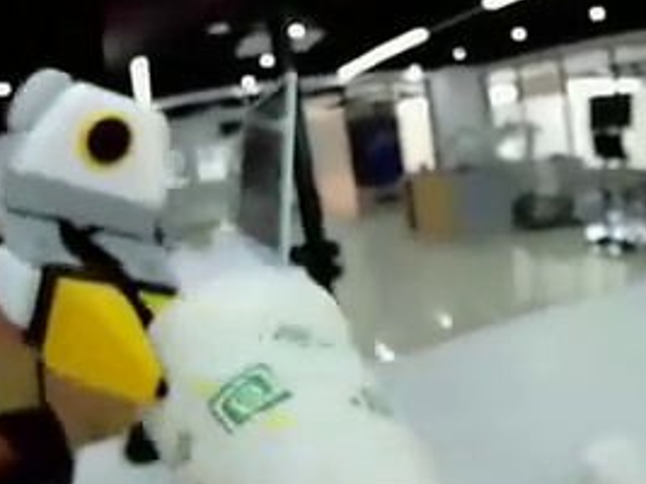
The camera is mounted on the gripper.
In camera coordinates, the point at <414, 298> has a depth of 3.59 metres.
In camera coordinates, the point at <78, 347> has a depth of 0.14 metres.
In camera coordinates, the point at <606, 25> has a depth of 4.47 metres.
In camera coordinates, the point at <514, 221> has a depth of 4.67 metres.
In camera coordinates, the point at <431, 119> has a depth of 5.31 metres.
